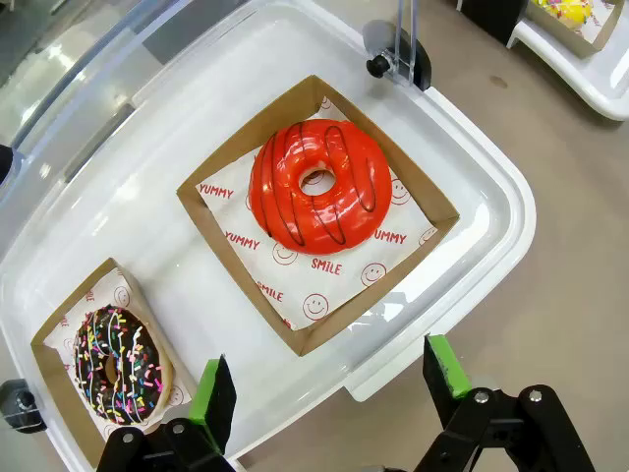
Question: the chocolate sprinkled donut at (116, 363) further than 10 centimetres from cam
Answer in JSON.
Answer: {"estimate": true}

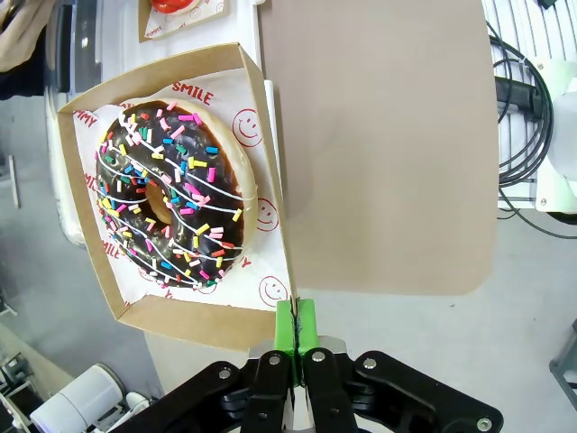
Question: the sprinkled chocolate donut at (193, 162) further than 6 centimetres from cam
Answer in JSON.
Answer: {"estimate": true}

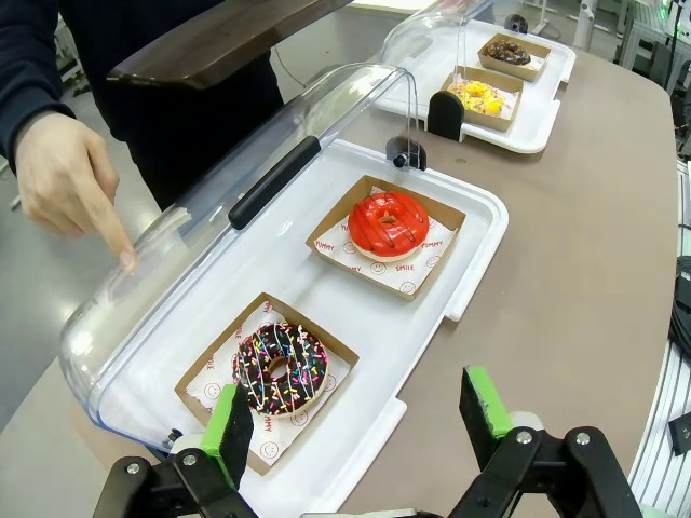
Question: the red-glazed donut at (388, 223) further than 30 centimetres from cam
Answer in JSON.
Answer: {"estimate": true}

